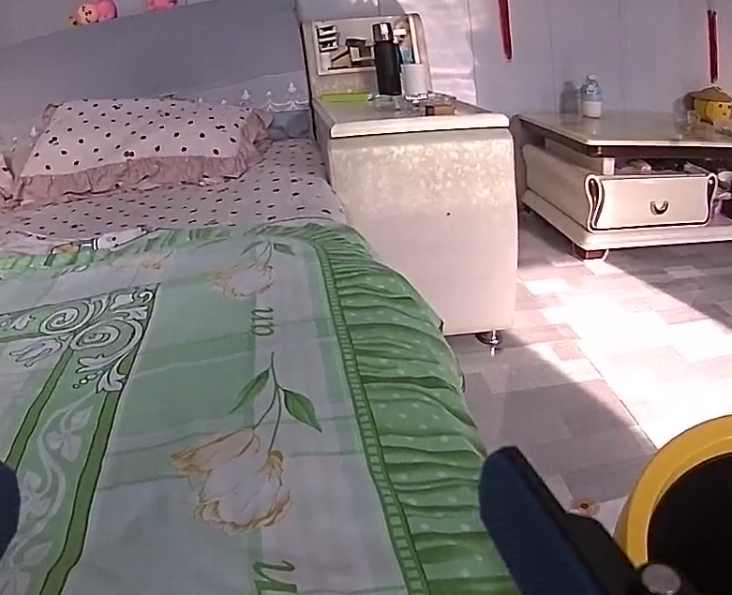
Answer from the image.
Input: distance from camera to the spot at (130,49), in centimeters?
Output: ~193.8 cm.
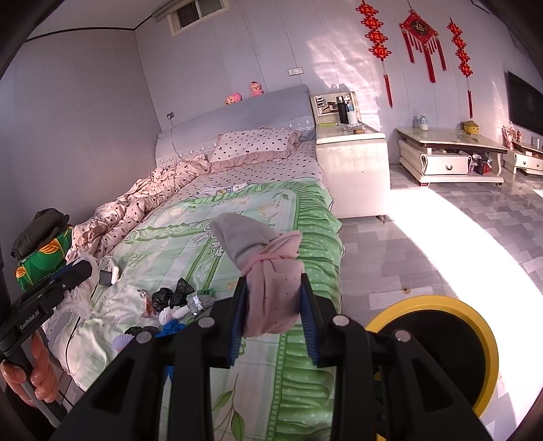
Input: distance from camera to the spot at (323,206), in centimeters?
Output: ~67.8 cm.
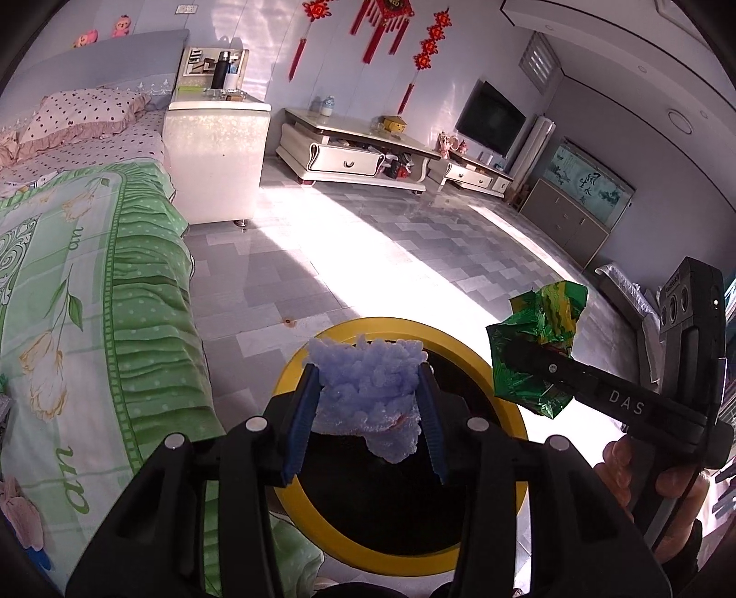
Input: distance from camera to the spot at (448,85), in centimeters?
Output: ~248.1 cm.
